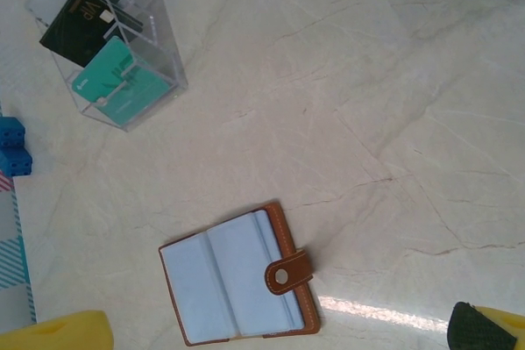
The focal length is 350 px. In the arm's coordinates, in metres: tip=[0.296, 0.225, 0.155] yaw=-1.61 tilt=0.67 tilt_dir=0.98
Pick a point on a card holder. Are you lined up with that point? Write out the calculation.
Card holder: at (229, 294)
Spot straight below the gripper: (412, 228)
Offset right in the picture ≈ -0.147 m
Offset up in the picture ≈ -0.073 m
Picture right, in the arm's axes = (cos(yaw), sin(yaw)) = (cos(-1.61), sin(-1.61)) = (-0.039, -0.999)
Picture up, in the arm's axes = (-sin(yaw), cos(yaw)) = (0.999, -0.039)
Move = offset right × picture right + offset up × picture up = -0.147 × (-0.039, -0.999) + (-0.073) × (0.999, -0.039) = (-0.067, 0.150) m
Target = tip + move = (0.296, 0.225) + (-0.067, 0.150) = (0.229, 0.375) m
Length of the move = √((-0.067)² + 0.150²) = 0.164 m
Lined up (within 0.02 m)? 0.164 ≥ 0.02, so no
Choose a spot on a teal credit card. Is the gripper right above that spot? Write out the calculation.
Teal credit card: at (102, 76)
Spot straight below the gripper: (412, 228)
Offset right in the picture ≈ -0.258 m
Offset up in the picture ≈ 0.117 m
Picture right, in the arm's axes = (cos(yaw), sin(yaw)) = (cos(-1.61), sin(-1.61)) = (-0.039, -0.999)
Picture up, in the arm's axes = (-sin(yaw), cos(yaw)) = (0.999, -0.039)
Move = offset right × picture right + offset up × picture up = -0.258 × (-0.039, -0.999) + 0.117 × (0.999, -0.039) = (0.127, 0.253) m
Target = tip + move = (0.296, 0.225) + (0.127, 0.253) = (0.423, 0.478) m
Length of the move = √(0.127² + 0.253²) = 0.283 m
Lined up (within 0.02 m)? 0.283 ≥ 0.02, so no
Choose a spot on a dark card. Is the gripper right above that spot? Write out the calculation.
Dark card: at (74, 35)
Spot straight below the gripper: (412, 228)
Offset right in the picture ≈ -0.275 m
Offset up in the picture ≈ 0.152 m
Picture right, in the arm's axes = (cos(yaw), sin(yaw)) = (cos(-1.61), sin(-1.61)) = (-0.039, -0.999)
Picture up, in the arm's axes = (-sin(yaw), cos(yaw)) = (0.999, -0.039)
Move = offset right × picture right + offset up × picture up = -0.275 × (-0.039, -0.999) + 0.152 × (0.999, -0.039) = (0.163, 0.269) m
Target = tip + move = (0.296, 0.225) + (0.163, 0.269) = (0.459, 0.494) m
Length of the move = √(0.163² + 0.269²) = 0.315 m
Lined up (within 0.02 m)? 0.315 ≥ 0.02, so no
